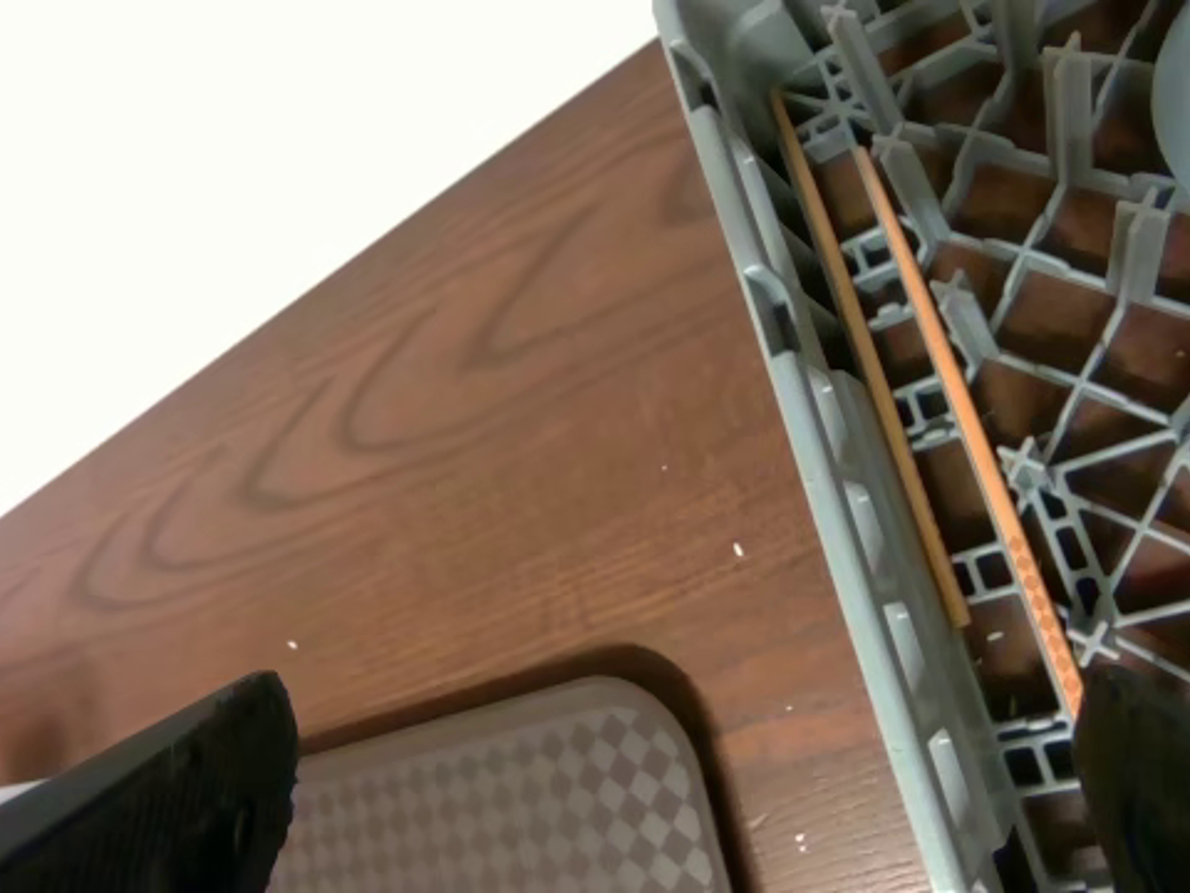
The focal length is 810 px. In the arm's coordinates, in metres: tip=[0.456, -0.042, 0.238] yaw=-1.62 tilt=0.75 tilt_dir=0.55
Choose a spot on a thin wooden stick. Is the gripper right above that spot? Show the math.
Thin wooden stick: pixel (940, 569)
Going straight down, the gripper lands at: (946, 639)
Gap right in the picture ~ -0.005 m
Gap up in the picture ~ 0.024 m
Picture right, in the arm's axes = (cos(yaw), sin(yaw)) = (cos(-1.62), sin(-1.62)) = (-0.049, -0.999)
Picture up, in the arm's axes = (-sin(yaw), cos(yaw)) = (0.999, -0.049)
Move = gap right * picture right + gap up * picture up = -0.005 * (-0.049, -0.999) + 0.024 * (0.999, -0.049) = (0.024, 0.004) m
New position = tip + move = (0.456, -0.042) + (0.024, 0.004) = (0.480, -0.038) m
Length of the move = sqrt(0.024**2 + 0.004**2) = 0.024 m
Lined up (within 0.02 m)? 0.024 >= 0.02, so no
